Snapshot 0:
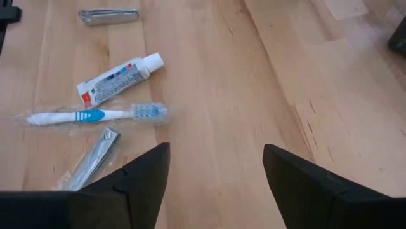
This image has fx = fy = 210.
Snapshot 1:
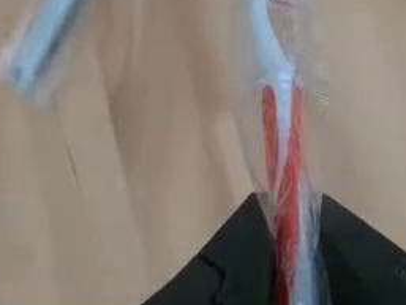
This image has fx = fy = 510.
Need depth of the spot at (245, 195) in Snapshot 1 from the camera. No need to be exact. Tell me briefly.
Around 25 cm.

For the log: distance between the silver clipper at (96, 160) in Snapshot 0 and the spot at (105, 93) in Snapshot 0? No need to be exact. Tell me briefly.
Best guess: 7 cm.

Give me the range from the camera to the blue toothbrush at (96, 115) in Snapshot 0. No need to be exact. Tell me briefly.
21 cm.

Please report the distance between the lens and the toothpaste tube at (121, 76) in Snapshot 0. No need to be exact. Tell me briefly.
The camera is 22 cm from the toothpaste tube at (121, 76) in Snapshot 0.

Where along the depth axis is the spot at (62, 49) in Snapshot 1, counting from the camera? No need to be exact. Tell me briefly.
I'd say 28 cm.

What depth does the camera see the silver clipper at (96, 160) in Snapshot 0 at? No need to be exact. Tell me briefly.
About 19 cm from the camera.

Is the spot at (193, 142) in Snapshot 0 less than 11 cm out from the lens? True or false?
false

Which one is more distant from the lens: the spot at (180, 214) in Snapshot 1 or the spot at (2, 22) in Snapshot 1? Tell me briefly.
The spot at (2, 22) in Snapshot 1 lies farther out.

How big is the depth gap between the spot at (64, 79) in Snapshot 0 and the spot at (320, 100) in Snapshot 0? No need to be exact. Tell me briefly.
The spot at (64, 79) in Snapshot 0 is farther by 4 cm.

